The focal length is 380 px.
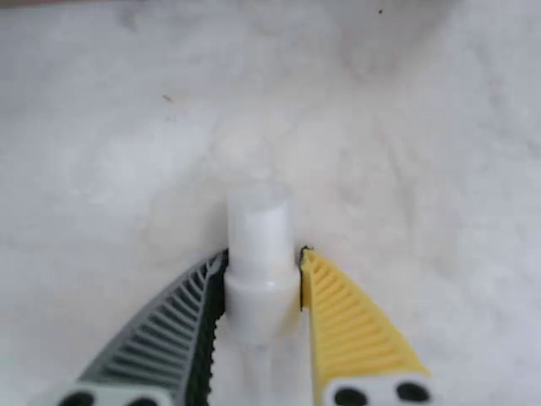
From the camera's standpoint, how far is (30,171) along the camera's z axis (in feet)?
0.41

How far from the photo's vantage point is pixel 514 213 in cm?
12.9

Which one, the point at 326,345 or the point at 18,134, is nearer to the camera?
the point at 326,345

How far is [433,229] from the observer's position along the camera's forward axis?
12.9 centimetres

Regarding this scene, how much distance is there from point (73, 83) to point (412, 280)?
0.422 ft

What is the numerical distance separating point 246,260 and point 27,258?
0.08 meters

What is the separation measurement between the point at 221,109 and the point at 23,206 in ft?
0.24

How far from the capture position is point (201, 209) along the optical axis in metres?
0.13

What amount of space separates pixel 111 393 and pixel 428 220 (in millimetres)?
104

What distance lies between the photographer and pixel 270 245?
0.11 meters

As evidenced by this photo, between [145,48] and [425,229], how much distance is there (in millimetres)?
108

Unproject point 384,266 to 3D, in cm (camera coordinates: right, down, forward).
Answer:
(3.8, 2.1, 13.1)

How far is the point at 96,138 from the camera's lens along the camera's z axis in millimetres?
123

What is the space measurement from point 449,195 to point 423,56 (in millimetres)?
45

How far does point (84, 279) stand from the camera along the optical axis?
129 millimetres

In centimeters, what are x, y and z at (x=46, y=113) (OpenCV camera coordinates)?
(-7.1, -2.9, 12.1)

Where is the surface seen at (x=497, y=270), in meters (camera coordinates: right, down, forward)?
(0.078, 0.023, 0.132)

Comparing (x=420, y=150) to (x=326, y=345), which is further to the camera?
(x=420, y=150)

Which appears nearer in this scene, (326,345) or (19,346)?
(326,345)

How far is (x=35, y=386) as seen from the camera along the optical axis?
0.434ft

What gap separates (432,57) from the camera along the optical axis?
0.12 metres
